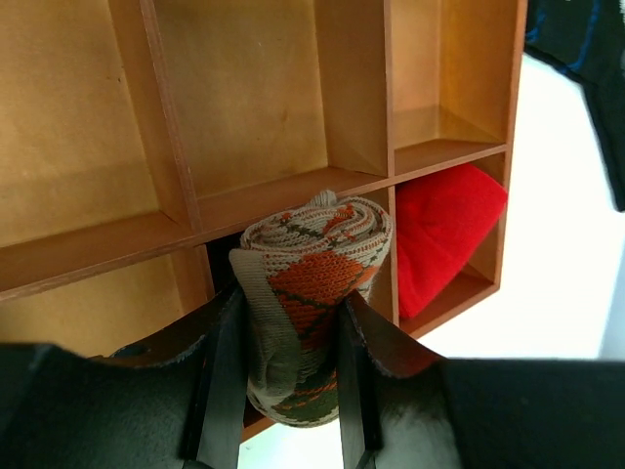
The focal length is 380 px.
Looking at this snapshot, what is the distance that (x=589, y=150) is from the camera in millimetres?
344

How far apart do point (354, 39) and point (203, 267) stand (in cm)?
10.6

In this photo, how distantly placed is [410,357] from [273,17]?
0.144 m

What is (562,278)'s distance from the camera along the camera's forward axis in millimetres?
386

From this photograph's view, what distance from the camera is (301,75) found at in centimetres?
17.0

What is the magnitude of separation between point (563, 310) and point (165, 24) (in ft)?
1.484

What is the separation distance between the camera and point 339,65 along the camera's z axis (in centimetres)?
16.2

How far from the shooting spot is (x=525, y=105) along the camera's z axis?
27.3 cm

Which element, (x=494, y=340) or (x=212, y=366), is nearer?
(x=212, y=366)

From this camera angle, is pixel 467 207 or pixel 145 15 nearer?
pixel 145 15

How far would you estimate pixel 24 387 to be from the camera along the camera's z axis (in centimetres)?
3.3

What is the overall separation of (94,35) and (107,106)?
2.3 centimetres

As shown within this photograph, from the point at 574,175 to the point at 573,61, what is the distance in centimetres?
11.0

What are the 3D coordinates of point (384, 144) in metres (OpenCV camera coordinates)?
(0.029, -0.037, 0.153)

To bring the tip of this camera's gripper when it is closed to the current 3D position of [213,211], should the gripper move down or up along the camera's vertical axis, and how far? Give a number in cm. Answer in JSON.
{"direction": "up", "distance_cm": 2.7}

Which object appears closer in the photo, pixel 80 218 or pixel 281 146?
pixel 80 218

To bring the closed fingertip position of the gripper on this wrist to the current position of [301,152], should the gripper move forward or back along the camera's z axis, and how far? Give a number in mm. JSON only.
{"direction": "forward", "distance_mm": 31}

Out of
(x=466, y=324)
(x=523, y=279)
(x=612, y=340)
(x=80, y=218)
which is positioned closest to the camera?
(x=80, y=218)

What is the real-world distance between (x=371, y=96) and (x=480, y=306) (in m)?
0.227

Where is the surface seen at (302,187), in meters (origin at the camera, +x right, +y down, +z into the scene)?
(-0.004, -0.021, 0.158)

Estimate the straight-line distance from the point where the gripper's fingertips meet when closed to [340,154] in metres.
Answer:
0.066

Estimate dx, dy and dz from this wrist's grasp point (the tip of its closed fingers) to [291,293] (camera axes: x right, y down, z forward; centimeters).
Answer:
(0.0, -0.1, -3.4)

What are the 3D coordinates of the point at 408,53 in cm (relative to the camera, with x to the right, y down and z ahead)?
(5.1, -9.6, 19.9)

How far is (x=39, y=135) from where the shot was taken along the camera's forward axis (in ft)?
0.412

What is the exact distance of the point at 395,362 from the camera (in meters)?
0.069

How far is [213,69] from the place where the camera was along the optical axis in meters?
0.149

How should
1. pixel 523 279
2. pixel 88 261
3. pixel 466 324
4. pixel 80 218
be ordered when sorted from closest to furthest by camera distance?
pixel 88 261 → pixel 80 218 → pixel 466 324 → pixel 523 279
